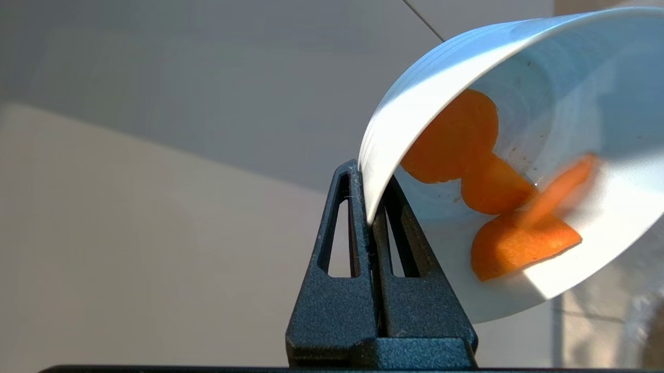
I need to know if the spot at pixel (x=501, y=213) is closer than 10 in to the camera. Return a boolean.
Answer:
True
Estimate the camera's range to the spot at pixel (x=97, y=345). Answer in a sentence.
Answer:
From where the picture was taken, the spot at pixel (x=97, y=345) is about 6.1 in away.
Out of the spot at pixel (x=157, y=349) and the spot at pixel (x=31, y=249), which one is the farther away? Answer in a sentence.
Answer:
Of the spot at pixel (x=157, y=349) and the spot at pixel (x=31, y=249), the camera is farther from the spot at pixel (x=157, y=349).
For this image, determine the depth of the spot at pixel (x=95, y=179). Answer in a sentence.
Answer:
Measured from the camera, the spot at pixel (x=95, y=179) is 6.4 in away.
